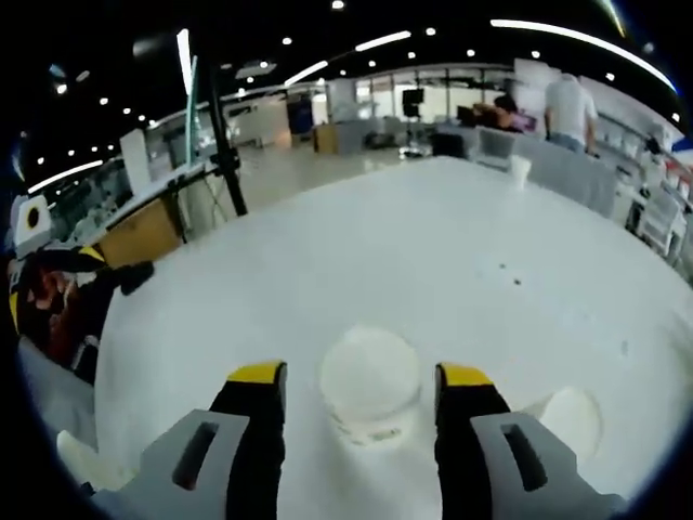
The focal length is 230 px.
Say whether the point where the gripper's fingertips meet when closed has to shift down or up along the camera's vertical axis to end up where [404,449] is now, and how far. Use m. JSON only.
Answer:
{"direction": "down", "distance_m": 0.074}

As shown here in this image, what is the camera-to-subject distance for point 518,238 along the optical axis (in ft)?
1.050

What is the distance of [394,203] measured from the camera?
1.493ft

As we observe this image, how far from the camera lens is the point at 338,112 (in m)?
4.503

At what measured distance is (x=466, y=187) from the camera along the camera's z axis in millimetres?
520

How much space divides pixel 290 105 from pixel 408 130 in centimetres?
299.2

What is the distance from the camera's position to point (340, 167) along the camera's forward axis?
4.015m

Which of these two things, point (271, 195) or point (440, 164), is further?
point (271, 195)

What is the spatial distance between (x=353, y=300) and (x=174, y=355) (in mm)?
226

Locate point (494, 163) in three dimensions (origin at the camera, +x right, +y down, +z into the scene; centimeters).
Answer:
(118.3, -88.1, 161.6)

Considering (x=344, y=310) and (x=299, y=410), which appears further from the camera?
(x=344, y=310)

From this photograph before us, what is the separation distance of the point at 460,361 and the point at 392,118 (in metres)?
5.288

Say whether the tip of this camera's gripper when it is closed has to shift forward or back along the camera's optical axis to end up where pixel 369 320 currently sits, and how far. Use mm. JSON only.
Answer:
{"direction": "forward", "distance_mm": 95}

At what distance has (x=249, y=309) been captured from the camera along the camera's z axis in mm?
246

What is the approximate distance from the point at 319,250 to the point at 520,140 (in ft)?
2.699

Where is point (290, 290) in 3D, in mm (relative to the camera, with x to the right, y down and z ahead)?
(-81, 32, 267)

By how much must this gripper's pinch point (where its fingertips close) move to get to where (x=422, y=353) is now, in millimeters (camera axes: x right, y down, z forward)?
(45, 23, 58)

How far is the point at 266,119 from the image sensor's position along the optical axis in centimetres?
468.9

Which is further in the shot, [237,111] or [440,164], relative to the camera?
[237,111]

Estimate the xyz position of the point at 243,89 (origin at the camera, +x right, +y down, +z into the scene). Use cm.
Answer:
(-297.4, -450.0, 408.0)

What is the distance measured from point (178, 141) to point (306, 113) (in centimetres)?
335.9

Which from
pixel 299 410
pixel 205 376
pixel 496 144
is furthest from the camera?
pixel 496 144

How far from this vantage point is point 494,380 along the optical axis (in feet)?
0.497

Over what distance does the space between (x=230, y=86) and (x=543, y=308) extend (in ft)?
22.216

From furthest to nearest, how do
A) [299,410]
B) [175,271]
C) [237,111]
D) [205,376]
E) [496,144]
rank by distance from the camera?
[237,111]
[496,144]
[175,271]
[205,376]
[299,410]

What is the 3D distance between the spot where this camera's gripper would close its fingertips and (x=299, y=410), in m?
0.086

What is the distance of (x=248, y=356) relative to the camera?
19.2 cm
